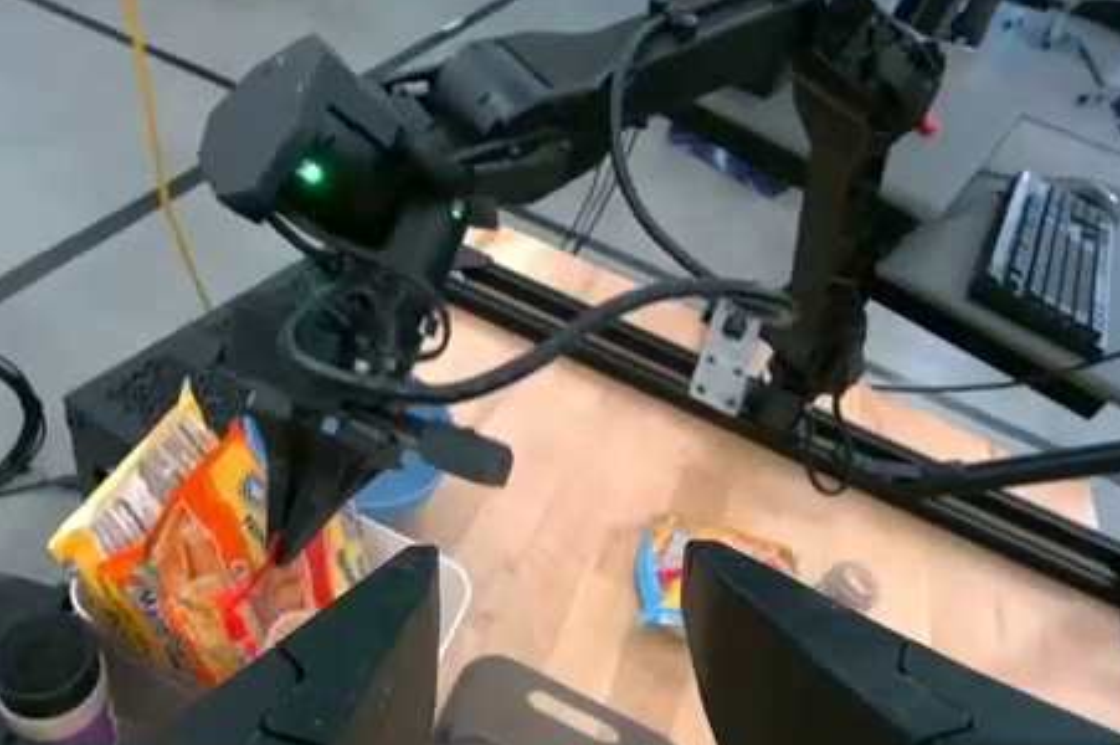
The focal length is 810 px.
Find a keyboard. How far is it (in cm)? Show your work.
Pixel: (1039, 281)
Edge pixels: (995, 239), (1110, 286)
Apparent span = sqrt((1110 - 995)^2 + (286 - 239)^2) = 124 px
Physical span ≈ 15.0 cm
Depth = focal length * physical span / apparent span = 810 * 15.0 / 124 = 98.0 cm
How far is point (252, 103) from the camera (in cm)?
33.1
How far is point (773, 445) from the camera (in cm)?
76.7
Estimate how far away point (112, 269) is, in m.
1.991
